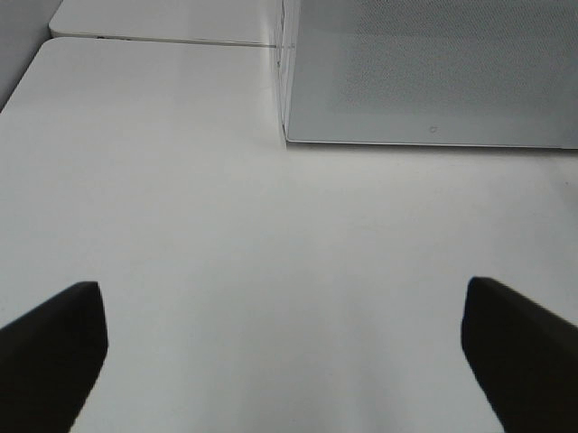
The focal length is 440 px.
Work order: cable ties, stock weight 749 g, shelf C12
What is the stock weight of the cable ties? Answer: 749 g
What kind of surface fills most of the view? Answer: A plain, pale, smooth surface
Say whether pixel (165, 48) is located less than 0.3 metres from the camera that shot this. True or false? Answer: false
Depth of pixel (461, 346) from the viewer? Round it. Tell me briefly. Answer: Estimated at 0.37 metres.
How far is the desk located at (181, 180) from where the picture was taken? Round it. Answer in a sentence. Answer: The camera is 0.49 metres from the desk located at (181, 180).
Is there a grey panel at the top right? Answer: Yes, there is a flat grey panel at the top right.
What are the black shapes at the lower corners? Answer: The gripper's fingers
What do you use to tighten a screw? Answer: A screwdriver
